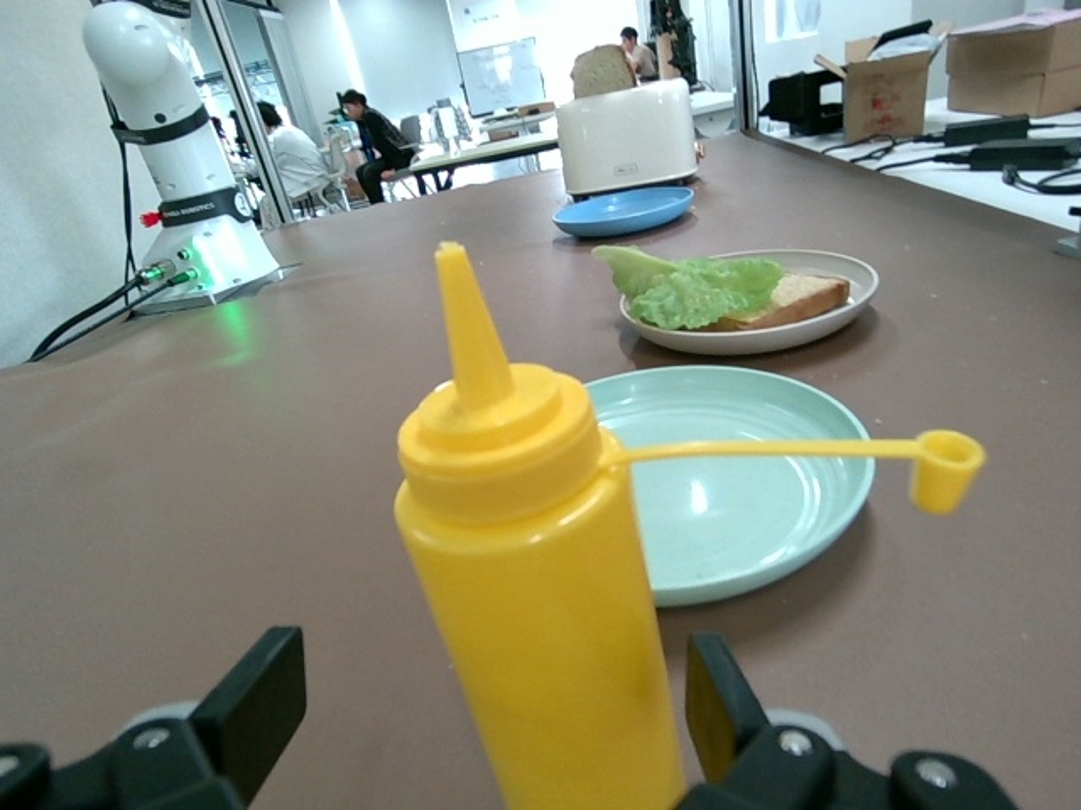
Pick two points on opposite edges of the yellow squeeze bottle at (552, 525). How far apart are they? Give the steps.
Actual span ≈ 4.1 cm
Edge pixels: (411, 552), (634, 511)
Span in the image = √((634 − 411)² + (552 − 511)²) = 227 px
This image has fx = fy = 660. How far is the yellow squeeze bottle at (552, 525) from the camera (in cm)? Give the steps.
Depth = focal length × actual span / span in the image = 660 × 4.1 / 227 = 11.9 cm
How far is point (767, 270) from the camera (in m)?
0.484
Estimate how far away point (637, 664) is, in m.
0.133
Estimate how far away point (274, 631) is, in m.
0.144
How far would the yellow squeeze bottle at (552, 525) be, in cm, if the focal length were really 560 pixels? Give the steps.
Depth = focal length × actual span / span in the image = 560 × 4.1 / 227 = 10.1 cm
